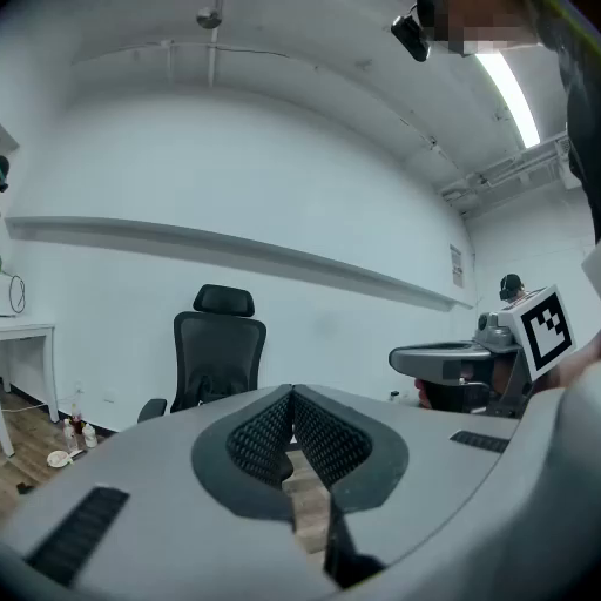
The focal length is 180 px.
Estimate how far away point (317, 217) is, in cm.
113.6
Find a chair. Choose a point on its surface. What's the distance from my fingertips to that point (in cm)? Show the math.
Where the fingertips would meet: at (300, 381), depth ≈ 11.0 cm
Chair: at (214, 351), depth ≈ 90.1 cm
Ahead = object depth - fingertip depth = 90.1 - 11.0 = 79.1 cm
Right of the fingertips ≈ -41.1 cm
Down from the fingertips ≈ 22.8 cm
Straight-line distance = √(ahead² + right² + down²) = √(79.1² + (-41.1)² + 22.8²) = 92.0 cm
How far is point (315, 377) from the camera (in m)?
1.186
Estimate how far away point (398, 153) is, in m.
1.554
